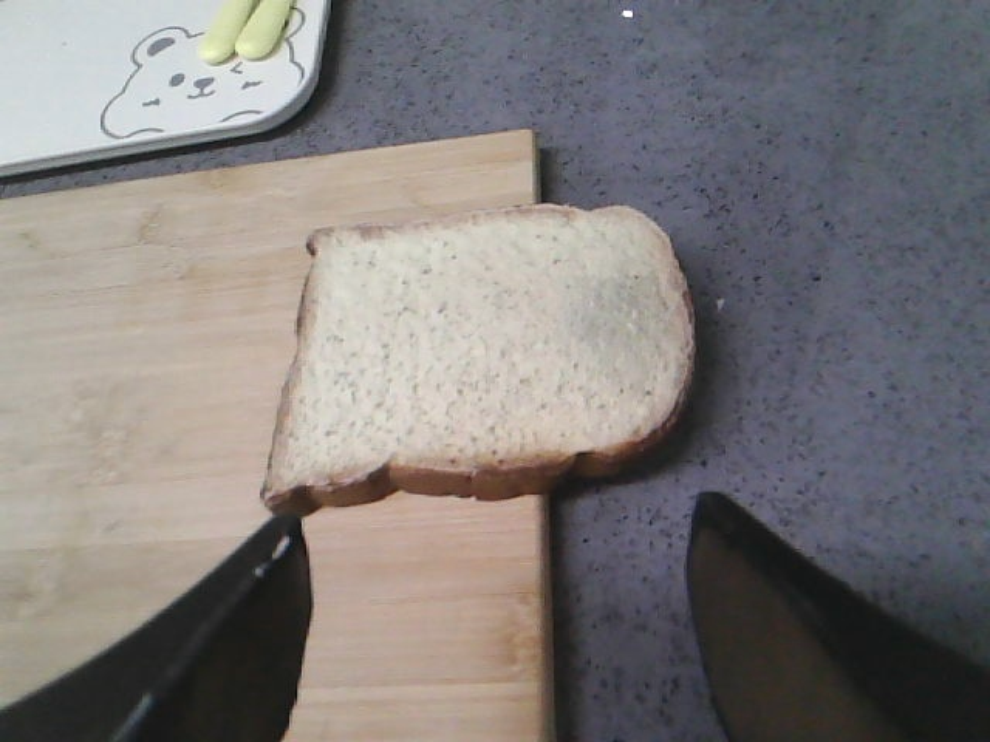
> What's the forward offset of the bread at (489, 354) from the fingertips along the tool axis in cm?
13.9 cm from the fingertips.
> Would the tool's pointing direction hit within 3 cm of the bread at (489, 354)? (Y/N)
Y
